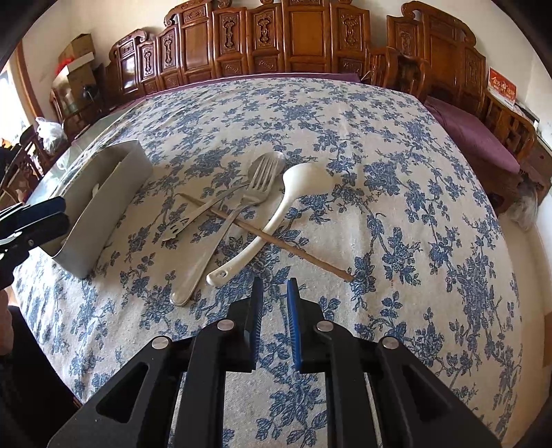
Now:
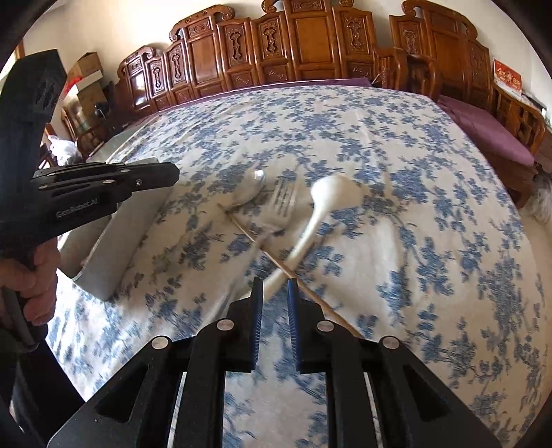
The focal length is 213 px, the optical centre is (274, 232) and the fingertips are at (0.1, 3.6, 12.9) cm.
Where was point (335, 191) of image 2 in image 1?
[306, 178]
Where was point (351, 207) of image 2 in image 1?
[320, 194]
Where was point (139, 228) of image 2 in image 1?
[117, 208]
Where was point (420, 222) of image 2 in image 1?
[390, 213]
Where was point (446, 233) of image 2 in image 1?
[417, 225]
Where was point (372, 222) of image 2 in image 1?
[341, 209]
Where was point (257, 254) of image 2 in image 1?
[226, 235]
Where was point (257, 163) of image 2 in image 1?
[234, 149]
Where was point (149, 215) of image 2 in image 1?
[128, 196]
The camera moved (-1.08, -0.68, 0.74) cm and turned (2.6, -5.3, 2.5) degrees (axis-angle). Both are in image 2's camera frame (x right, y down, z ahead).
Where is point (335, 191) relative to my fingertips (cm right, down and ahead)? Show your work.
Match in image 1: (306, 178)
Lens distortion: too large to triangulate
Estimated depth ≈ 19.0 cm
Right of the camera ≈ 5.7 cm
Down from the camera ≈ -3.9 cm
From the fingertips = (right, down, depth) - fingertips = (5.7, -3.9, 19.0) - (0.1, 3.6, 12.9) = (5.6, -7.5, 6.1) cm
Is that point where the fingertips would close? no
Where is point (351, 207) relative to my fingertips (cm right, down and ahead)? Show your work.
Match in image 1: (320, 194)
Lens distortion: too large to triangulate
Estimated depth ≈ 20.5 cm
Right of the camera ≈ 7.8 cm
Down from the camera ≈ -2.5 cm
From the fingertips = (right, down, depth) - fingertips = (7.8, -2.5, 20.5) - (0.1, 3.6, 12.9) = (7.7, -6.1, 7.6) cm
Is that point where the fingertips would close? no
